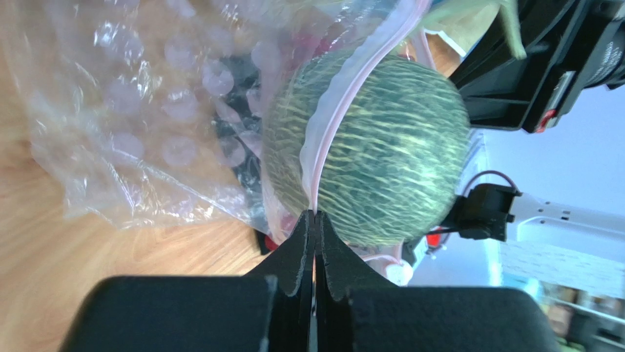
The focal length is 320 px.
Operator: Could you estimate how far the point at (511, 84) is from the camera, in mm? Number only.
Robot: 241
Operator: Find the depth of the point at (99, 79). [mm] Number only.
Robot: 232
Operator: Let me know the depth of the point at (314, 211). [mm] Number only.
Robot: 141
